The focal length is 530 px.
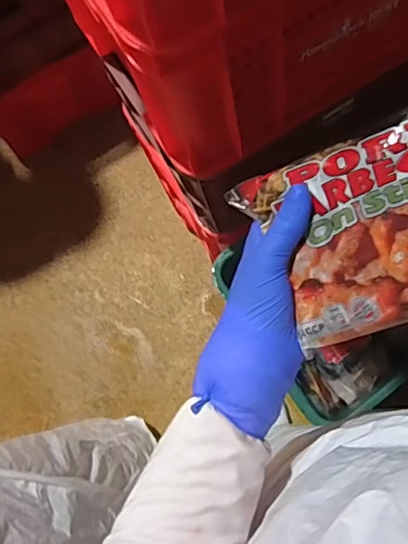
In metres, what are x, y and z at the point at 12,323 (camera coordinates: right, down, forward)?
(-0.474, 0.126, 1.487)

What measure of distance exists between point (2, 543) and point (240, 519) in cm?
38.5

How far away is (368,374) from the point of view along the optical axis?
0.988 metres

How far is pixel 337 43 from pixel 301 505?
0.532 metres

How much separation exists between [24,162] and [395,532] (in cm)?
153.3

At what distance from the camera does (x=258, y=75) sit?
586 millimetres

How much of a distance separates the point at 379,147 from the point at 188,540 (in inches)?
11.00

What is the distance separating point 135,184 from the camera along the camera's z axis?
153.0cm

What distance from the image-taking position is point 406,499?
0.249 m

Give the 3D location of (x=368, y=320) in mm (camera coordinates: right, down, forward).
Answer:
(111, 32, 343)

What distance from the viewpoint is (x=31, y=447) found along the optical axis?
88.3 centimetres

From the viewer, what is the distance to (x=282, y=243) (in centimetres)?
35.6

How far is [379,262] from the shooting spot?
1.075 feet

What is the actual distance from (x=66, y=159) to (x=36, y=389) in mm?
623

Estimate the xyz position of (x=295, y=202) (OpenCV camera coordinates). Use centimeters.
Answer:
(6.3, -4.7, 34.9)

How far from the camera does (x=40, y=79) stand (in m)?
1.488

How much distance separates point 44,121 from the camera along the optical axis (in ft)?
5.047
